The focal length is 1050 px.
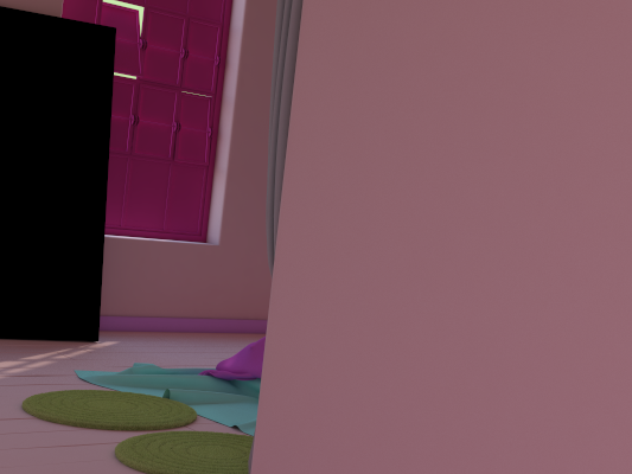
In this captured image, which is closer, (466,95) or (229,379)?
(466,95)

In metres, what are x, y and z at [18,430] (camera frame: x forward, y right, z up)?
(4.53, -1.25, -0.82)

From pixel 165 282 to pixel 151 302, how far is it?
0.19m

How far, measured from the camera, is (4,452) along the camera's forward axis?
4.15 m

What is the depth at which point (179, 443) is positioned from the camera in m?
4.46

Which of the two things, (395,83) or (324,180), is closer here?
(395,83)

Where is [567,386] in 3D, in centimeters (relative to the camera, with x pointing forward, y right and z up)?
(239, 58, -35)

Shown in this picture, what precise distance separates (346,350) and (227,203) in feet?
18.4

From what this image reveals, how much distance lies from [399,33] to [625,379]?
120 centimetres

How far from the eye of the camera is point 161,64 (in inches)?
328

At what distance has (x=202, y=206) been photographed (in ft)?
28.4

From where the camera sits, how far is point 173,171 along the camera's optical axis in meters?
8.46

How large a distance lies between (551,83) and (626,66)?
215 millimetres

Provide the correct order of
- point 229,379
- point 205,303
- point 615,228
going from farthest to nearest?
point 205,303 > point 229,379 > point 615,228

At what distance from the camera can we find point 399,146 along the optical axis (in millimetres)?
2906

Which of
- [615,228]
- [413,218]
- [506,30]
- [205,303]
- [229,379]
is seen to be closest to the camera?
[615,228]

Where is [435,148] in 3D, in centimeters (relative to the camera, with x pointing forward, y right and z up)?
(279, 32, 24)

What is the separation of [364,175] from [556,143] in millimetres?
700

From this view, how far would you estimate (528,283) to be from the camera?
8.21 feet

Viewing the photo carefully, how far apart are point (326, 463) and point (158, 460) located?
4.19ft

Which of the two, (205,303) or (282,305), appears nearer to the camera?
(282,305)

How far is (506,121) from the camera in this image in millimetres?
2593

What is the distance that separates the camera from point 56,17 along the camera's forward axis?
7404mm
